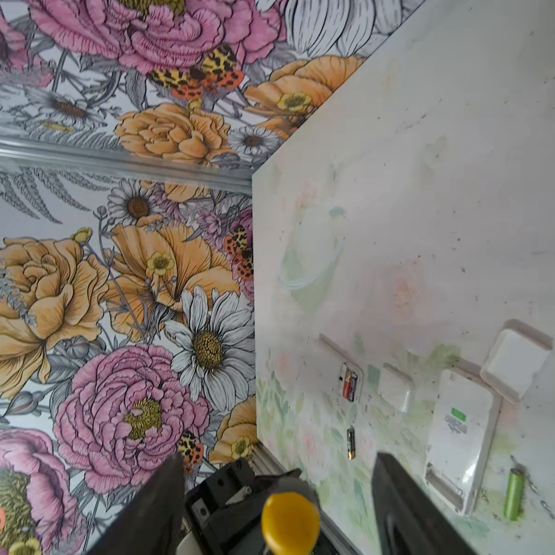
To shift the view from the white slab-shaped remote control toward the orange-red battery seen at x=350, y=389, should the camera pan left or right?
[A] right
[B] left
[B]
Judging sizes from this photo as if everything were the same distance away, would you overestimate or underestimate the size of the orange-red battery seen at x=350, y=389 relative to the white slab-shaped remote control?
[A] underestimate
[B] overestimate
[A]
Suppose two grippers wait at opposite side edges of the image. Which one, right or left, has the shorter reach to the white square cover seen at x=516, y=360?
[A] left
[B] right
[B]
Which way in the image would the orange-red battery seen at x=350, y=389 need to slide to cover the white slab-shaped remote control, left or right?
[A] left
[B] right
[B]
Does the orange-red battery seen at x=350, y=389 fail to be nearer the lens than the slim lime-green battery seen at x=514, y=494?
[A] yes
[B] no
[A]
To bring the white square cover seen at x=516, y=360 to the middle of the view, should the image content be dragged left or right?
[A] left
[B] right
[A]
